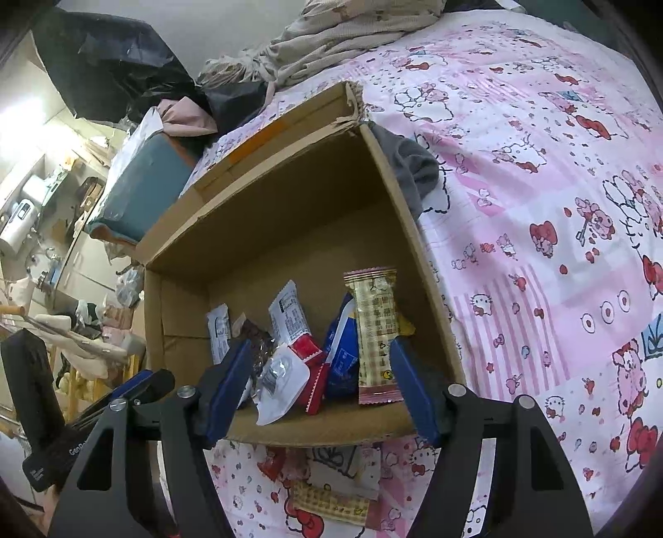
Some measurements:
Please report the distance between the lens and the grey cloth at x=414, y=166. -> Approx. 23.4 cm
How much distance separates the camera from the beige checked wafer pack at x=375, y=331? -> Approx. 16.7 cm
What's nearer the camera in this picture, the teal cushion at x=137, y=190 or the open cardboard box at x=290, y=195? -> The open cardboard box
